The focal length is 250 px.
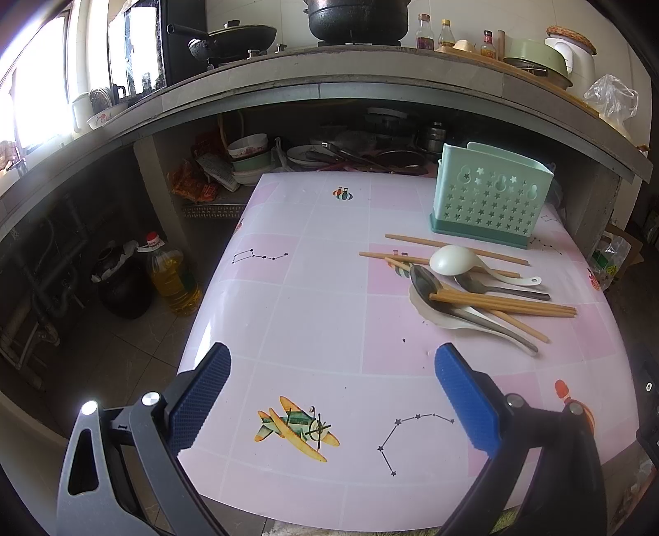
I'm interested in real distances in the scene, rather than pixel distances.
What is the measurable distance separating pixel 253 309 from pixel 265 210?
223mm

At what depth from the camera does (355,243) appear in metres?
0.354

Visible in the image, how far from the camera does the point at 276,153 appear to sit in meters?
0.727

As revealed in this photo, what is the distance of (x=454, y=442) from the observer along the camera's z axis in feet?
0.520

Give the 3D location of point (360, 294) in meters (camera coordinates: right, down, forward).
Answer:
(0.035, 0.019, 0.286)

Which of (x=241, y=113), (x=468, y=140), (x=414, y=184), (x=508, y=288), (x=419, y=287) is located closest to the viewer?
(x=419, y=287)

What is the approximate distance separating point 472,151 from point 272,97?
43.7 cm

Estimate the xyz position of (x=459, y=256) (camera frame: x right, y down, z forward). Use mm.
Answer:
(159, -26, 281)

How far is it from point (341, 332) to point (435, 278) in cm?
12.3

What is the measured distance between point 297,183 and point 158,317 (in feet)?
2.677

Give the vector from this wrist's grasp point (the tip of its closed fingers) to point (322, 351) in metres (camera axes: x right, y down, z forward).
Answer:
(-0.007, 0.036, 0.105)

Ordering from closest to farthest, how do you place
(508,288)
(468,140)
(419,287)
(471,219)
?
(419,287) < (508,288) < (471,219) < (468,140)

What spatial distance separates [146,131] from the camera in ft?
1.756

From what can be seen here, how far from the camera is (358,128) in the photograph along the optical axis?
798mm

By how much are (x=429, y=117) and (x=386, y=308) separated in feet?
2.749

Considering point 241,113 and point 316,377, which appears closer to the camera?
point 316,377

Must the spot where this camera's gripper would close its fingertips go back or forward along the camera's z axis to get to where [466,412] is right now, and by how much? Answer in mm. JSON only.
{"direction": "back", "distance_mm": 57}

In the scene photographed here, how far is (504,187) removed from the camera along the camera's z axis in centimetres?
28.4

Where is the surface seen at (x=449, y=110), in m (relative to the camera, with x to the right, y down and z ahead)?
(0.436, -0.608, 0.702)

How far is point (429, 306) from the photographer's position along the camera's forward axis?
0.247 metres

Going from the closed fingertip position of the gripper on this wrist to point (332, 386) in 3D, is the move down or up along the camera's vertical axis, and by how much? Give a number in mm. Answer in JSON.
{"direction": "down", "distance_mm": 61}

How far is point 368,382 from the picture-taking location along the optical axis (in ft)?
0.687

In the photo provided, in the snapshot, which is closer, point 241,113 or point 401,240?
point 401,240

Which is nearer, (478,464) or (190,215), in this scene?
(478,464)

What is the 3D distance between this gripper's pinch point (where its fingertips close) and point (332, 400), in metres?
0.099

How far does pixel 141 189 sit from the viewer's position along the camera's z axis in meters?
0.759

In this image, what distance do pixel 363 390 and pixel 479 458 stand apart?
125 millimetres
